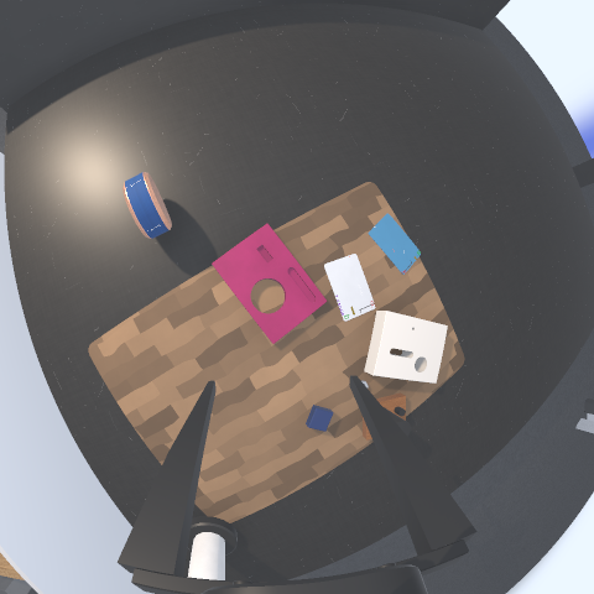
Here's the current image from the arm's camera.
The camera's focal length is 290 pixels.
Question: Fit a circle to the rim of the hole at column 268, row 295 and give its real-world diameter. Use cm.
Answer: 4.6 cm.

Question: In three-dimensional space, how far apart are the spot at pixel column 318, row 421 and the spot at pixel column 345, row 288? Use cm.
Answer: 18.9 cm.

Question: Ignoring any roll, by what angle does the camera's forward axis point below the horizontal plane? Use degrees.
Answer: 78 degrees.

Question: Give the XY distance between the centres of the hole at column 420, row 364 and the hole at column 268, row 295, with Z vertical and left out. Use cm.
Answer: 24.3 cm.

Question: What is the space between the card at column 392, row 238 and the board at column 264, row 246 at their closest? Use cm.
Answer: 11.9 cm.

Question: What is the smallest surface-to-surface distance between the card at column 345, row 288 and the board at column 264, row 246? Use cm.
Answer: 1.7 cm.

